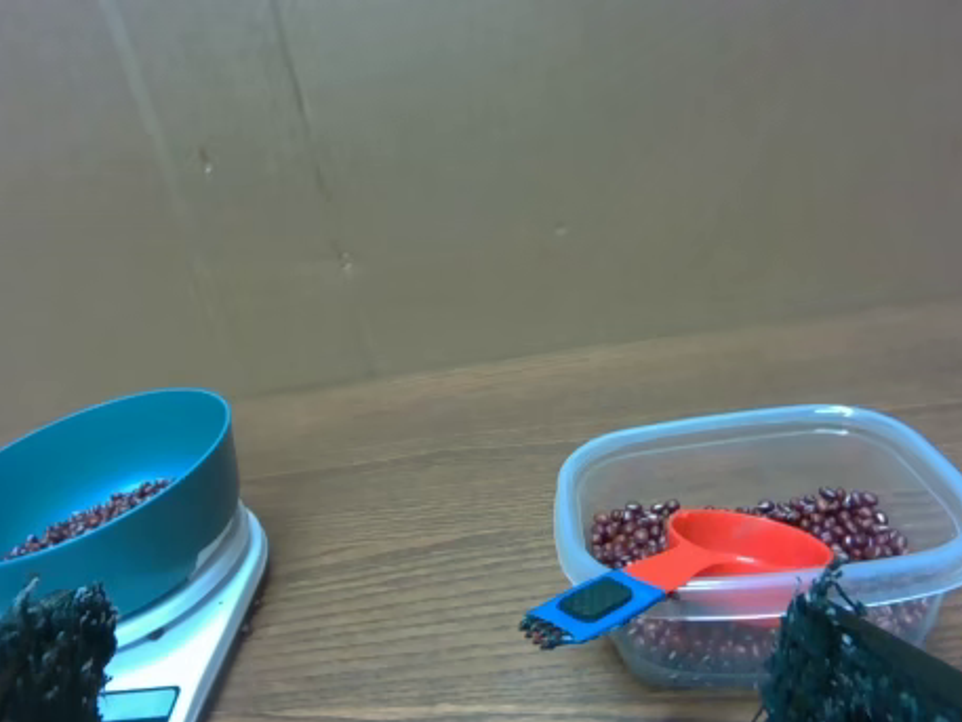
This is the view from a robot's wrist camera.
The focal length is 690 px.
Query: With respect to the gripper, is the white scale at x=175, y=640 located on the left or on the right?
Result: Left
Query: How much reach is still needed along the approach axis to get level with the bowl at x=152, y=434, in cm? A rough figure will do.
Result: ~32 cm
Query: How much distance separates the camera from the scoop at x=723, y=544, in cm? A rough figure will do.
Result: ~28 cm
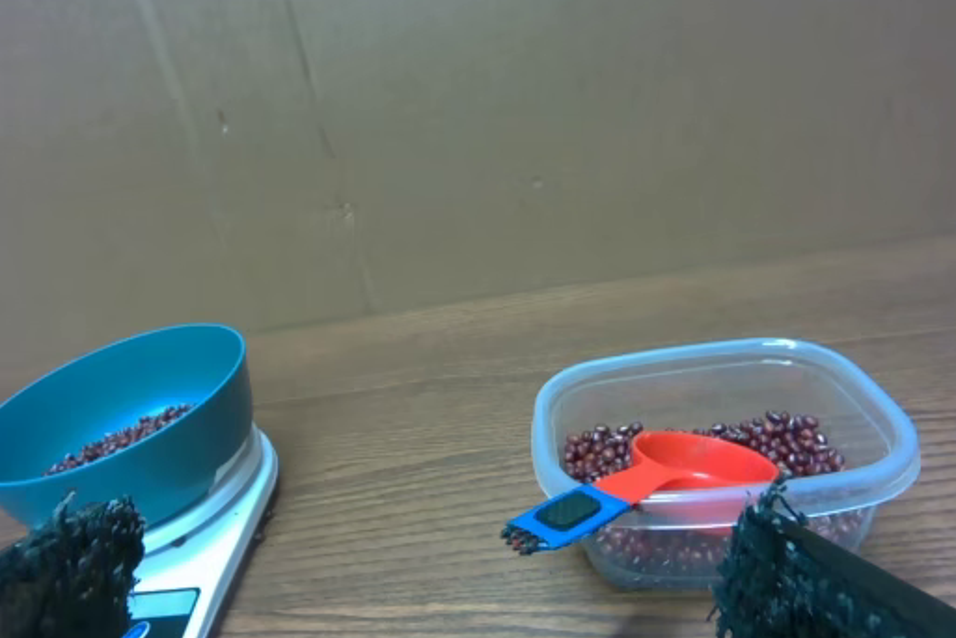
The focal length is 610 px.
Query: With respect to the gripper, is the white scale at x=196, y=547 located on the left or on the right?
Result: Left
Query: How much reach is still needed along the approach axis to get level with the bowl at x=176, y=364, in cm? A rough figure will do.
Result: ~32 cm
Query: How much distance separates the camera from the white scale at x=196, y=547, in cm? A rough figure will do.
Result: ~35 cm
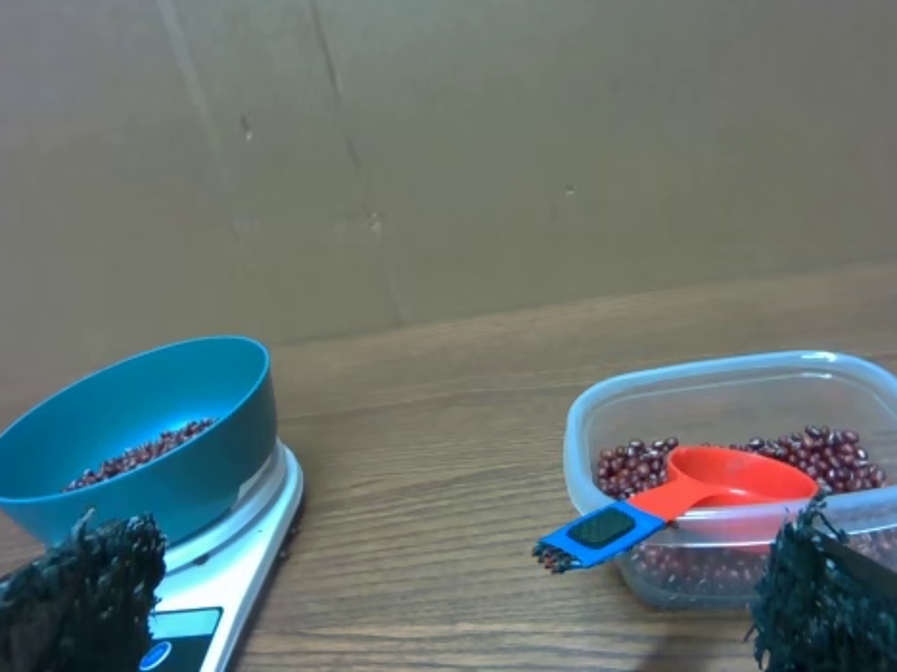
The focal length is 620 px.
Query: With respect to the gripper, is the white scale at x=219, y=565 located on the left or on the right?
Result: Left
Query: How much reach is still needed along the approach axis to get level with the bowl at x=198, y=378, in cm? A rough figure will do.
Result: ~32 cm
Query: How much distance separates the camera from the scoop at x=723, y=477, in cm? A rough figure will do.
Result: ~28 cm
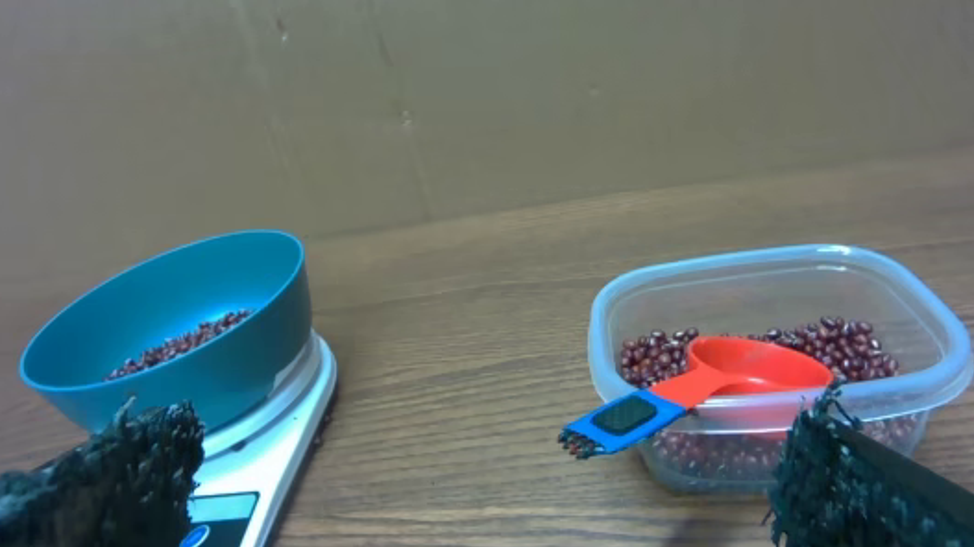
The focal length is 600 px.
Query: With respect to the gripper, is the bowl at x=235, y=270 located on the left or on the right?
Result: Left
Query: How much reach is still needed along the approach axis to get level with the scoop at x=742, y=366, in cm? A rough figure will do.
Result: ~16 cm
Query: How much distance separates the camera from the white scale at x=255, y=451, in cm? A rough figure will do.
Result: ~35 cm
